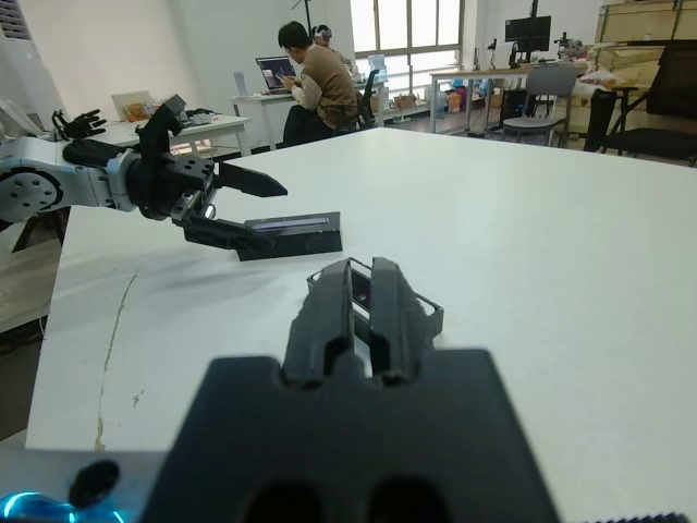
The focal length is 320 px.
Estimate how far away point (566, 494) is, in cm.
14.1
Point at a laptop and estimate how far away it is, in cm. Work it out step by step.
Location: (277, 68)
Endpoints: (265, 79), (292, 67)
Span in the image = √((292 − 265)² + (79 − 67)²) = 30 px
Real span ≈ 27.5 cm
Distance from the camera = focal length × real span / span in the image = 320 × 27.5 / 30 = 293.3 cm
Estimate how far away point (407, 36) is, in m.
4.119
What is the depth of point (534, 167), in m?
0.582
